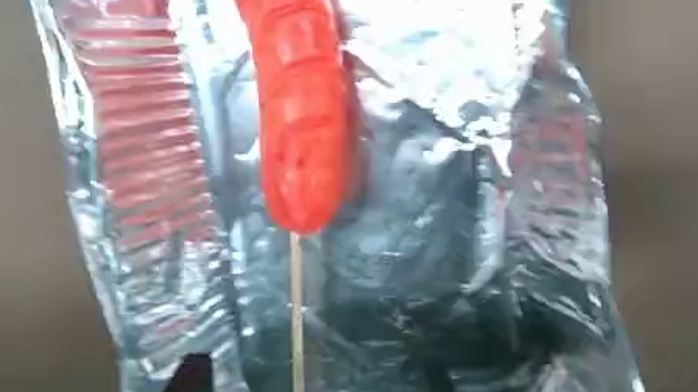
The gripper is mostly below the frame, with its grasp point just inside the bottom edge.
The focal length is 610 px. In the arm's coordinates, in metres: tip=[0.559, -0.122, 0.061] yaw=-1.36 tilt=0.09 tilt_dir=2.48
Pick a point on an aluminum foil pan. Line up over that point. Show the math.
Aluminum foil pan: pixel (549, 241)
Going straight down, the gripper lands at: (340, 295)
Offset right in the image: about 0.063 m
Offset up in the image: about 0.032 m
Image right, in the arm's axes = (cos(yaw), sin(yaw)) = (cos(-1.36), sin(-1.36)) = (0.209, -0.978)
Image up, in the arm's axes = (-sin(yaw), cos(yaw)) = (0.978, 0.209)
Move = offset right * image right + offset up * image up = 0.063 * (0.209, -0.978) + 0.032 * (0.978, 0.209) = (0.044, -0.055) m
New position = tip + move = (0.559, -0.122) + (0.044, -0.055) = (0.603, -0.177) m
Length of the move = sqrt(0.044^2 + (-0.055)^2) = 0.070 m
Lined up to begin with (within 0.02 m)? 0.070 >= 0.02, so no
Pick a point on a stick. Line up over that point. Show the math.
Stick: pixel (296, 349)
Going straight down, the gripper lands at: (340, 295)
Offset right in the image: about -0.017 m
Offset up in the image: about -0.020 m
Image right, in the arm's axes = (cos(yaw), sin(yaw)) = (cos(-1.36), sin(-1.36)) = (0.209, -0.978)
Image up, in the arm's axes = (-sin(yaw), cos(yaw)) = (0.978, 0.209)
Move = offset right * image right + offset up * image up = -0.017 * (0.209, -0.978) + (-0.020) * (0.978, 0.209) = (-0.023, 0.012) m
New position = tip + move = (0.559, -0.122) + (-0.023, 0.012) = (0.536, -0.110) m
Length of the move = sqrt((-0.023)^2 + 0.012^2) = 0.026 m
Lined up to begin with (within 0.02 m)? 0.026 >= 0.02, so no
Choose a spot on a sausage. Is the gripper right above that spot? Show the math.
Sausage: pixel (301, 101)
Going straight down, the gripper lands at: (340, 295)
Offset right in the image: about -0.011 m
Offset up in the image: about 0.070 m
Image right, in the arm's axes = (cos(yaw), sin(yaw)) = (cos(-1.36), sin(-1.36)) = (0.209, -0.978)
Image up, in the arm's axes = (-sin(yaw), cos(yaw)) = (0.978, 0.209)
Move = offset right * image right + offset up * image up = -0.011 * (0.209, -0.978) + 0.070 * (0.978, 0.209) = (0.066, 0.025) m
New position = tip + move = (0.559, -0.122) + (0.066, 0.025) = (0.625, -0.097) m
Length of the move = sqrt(0.066^2 + 0.025^2) = 0.071 m
Lined up (within 0.02 m)? 0.071 >= 0.02, so no
